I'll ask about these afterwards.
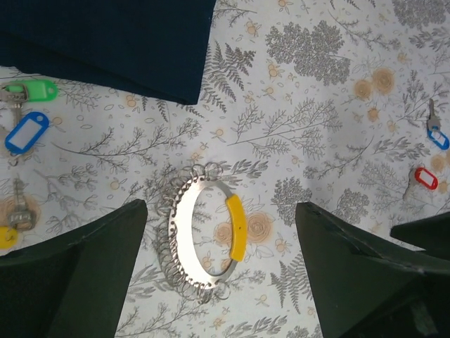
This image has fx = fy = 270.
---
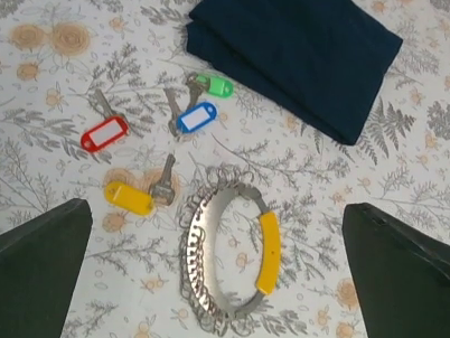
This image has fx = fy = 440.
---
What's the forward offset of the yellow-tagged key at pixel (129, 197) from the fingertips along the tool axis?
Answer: 0.153 m
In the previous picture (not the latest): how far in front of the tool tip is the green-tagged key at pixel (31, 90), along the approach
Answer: 0.163 m
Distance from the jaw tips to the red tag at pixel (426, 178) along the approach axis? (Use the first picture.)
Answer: 0.179 m
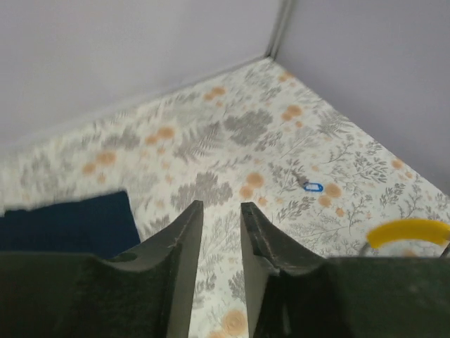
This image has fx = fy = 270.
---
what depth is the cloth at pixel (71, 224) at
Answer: 0.460 m
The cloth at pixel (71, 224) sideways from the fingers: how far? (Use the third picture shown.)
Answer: Left by 0.259 m
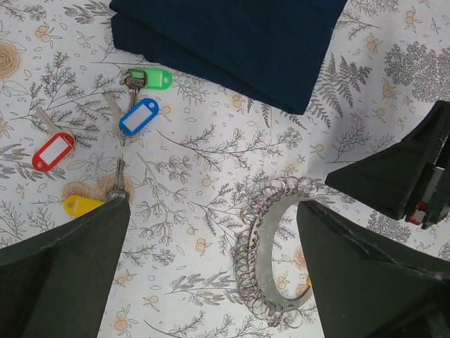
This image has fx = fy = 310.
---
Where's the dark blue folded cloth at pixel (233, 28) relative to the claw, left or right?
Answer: Right
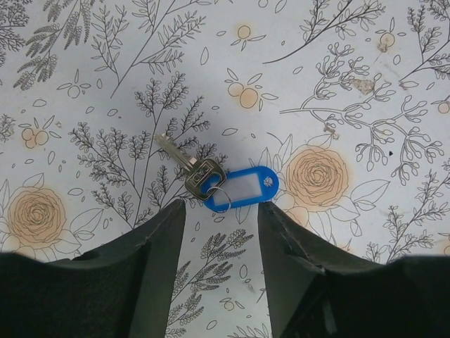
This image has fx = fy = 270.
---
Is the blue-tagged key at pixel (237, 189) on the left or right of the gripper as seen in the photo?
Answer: Right
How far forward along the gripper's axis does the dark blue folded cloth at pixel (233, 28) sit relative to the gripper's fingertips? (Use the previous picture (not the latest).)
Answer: 0.233 m
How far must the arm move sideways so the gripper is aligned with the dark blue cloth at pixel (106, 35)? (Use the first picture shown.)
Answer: Left by 0.119 m
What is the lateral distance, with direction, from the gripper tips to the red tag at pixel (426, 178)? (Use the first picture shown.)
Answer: Right by 0.314 m
